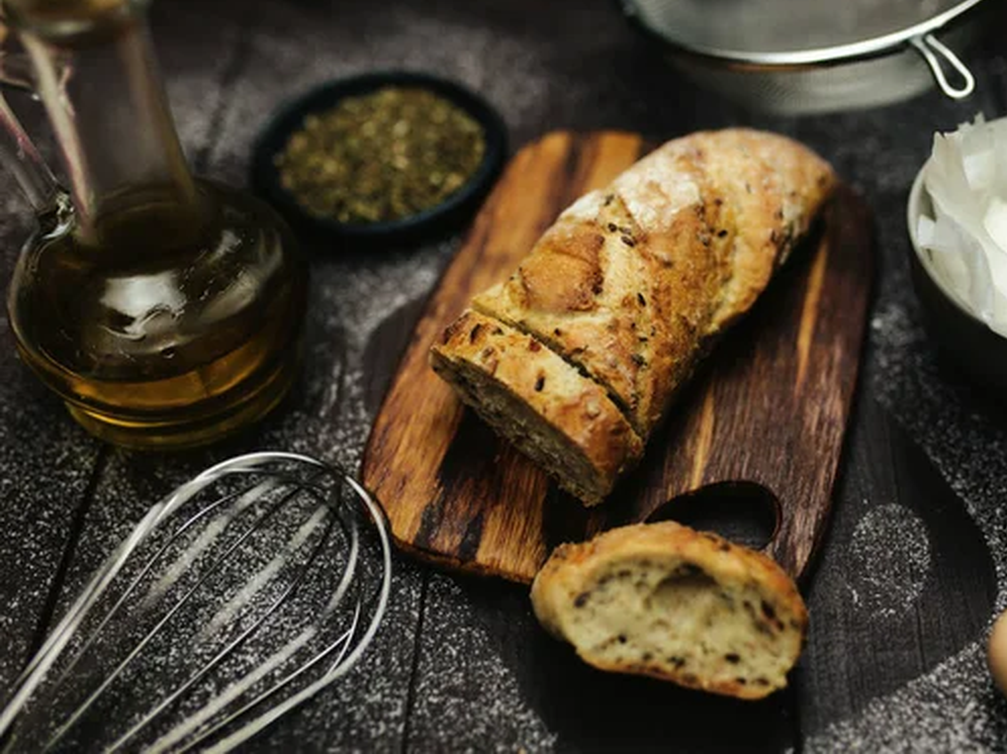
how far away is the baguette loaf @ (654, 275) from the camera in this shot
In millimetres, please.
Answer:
471
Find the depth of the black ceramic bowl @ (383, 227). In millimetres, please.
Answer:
544
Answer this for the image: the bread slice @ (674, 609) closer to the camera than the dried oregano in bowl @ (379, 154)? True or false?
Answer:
true
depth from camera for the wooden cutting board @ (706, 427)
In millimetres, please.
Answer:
488
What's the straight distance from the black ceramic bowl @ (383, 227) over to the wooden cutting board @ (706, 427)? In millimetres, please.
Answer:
132
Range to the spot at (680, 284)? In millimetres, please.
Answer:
476
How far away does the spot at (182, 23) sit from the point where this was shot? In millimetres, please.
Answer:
648
